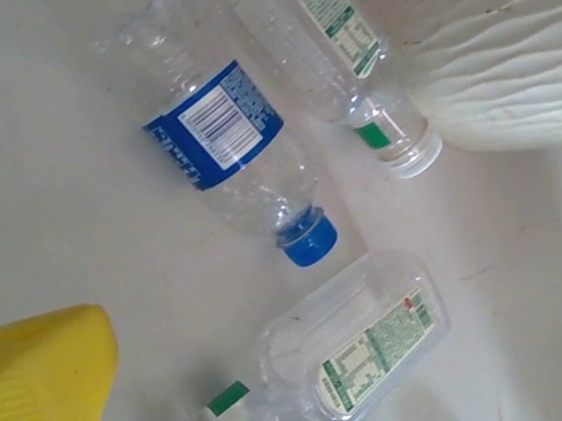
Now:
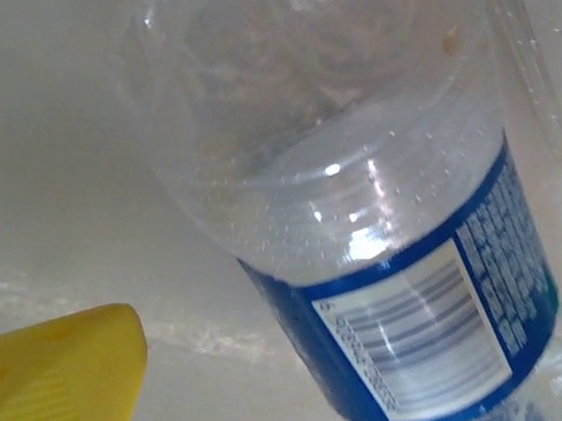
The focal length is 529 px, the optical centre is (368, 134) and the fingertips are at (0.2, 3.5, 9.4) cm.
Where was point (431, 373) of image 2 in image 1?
[230, 137]
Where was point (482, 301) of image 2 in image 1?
[239, 107]
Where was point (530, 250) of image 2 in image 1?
[259, 97]
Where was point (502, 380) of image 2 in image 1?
[260, 139]
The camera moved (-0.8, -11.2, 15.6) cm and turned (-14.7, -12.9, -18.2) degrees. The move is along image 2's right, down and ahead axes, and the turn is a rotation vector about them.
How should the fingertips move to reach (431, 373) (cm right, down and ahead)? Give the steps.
Same point in image 1: (230, 137)
Lens distortion: small
With the camera's turn undone = (230, 137) rotated by (14.7, 12.9, 18.2) degrees = (376, -23)
Shift in y = -23 − 373 = -396 px
Pixels from centre = -23 − 134 = -157 px
Depth = (focal length × move down − pixels from centre × move ahead) / shift = (529 × (-11.2) − (-157) × 15.6) / (-396) = (-5924.8 − (-2449.2)) / (-396) = -3475.6 / (-396) = 8.8 cm
Right of the camera = (x − centre x) × depth / focal length = (431 − 368) × 8.8 / 529 = 1.0 cm
Down from the camera = (y − centre y) × depth / focal length = (373 − 134) × 8.8 / 529 = 4.0 cm
Offset = (right, down, depth) − fingertips = (1.0, 4.0, 8.8) − (0.2, 3.5, 9.4) = (0.8, 0.5, -0.6) cm
Between the fingers? yes
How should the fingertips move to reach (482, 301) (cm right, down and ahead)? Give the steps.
Same point in image 1: (239, 107)
Lens distortion: small
With the camera's turn undone = (239, 107) rotated by (14.7, 12.9, 18.2) degrees = (393, -52)
Shift in y = -52 − 301 = -353 px
Pixels from centre = -52 − 134 = -186 px
Depth = (focal length × move down − pixels from centre × move ahead) / shift = (529 × (-11.2) − (-186) × 15.6) / (-353) = (-5924.8 − (-2901.6)) / (-353) = -3023.2 / (-353) = 8.6 cm
Right of the camera = (x − centre x) × depth / focal length = (482 − 368) × 8.6 / 529 = 1.9 cm
Down from the camera = (y − centre y) × depth / focal length = (301 − 134) × 8.6 / 529 = 2.7 cm
Offset = (right, down, depth) − fingertips = (1.9, 2.7, 8.6) − (0.2, 3.5, 9.4) = (1.7, -0.8, -0.8) cm
Between the fingers? maybe
